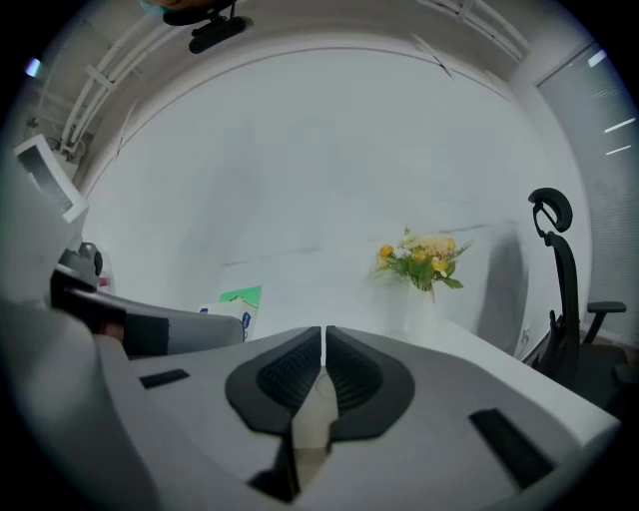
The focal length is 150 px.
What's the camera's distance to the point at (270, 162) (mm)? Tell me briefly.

The point at (270, 162) sits about 409 millimeters away.

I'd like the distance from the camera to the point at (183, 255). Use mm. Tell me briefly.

Roughly 417 millimeters from the viewpoint.

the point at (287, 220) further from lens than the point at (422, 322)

Yes.

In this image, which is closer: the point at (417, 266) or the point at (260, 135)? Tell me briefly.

It's the point at (417, 266).

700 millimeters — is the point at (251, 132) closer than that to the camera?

Yes.

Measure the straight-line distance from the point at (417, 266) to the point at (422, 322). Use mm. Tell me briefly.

Roughly 133 millimeters.

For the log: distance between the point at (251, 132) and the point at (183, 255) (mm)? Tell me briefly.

I'd say 489 millimeters.

